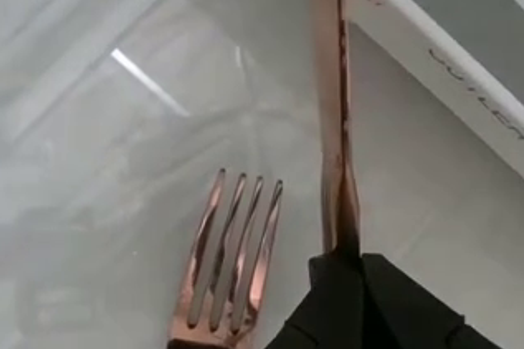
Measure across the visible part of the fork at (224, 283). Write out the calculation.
Physical size: about 2.3 cm
Endpoints: (183, 275), (264, 292)
Size in pixels = sqrt((264 - 183)^2 + (292 - 275)^2) = 83 px
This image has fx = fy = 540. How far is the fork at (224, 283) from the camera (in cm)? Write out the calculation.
Depth = focal length * physical size / size in pixels = 540 * 2.3 / 83 = 15.0 cm
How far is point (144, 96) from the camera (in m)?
0.145
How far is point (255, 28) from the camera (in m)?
0.151
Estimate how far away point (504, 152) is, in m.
0.164
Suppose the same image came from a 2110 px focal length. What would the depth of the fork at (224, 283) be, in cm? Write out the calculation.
Depth = focal length * physical size / size in pixels = 2110 * 2.3 / 83 = 58.5 cm
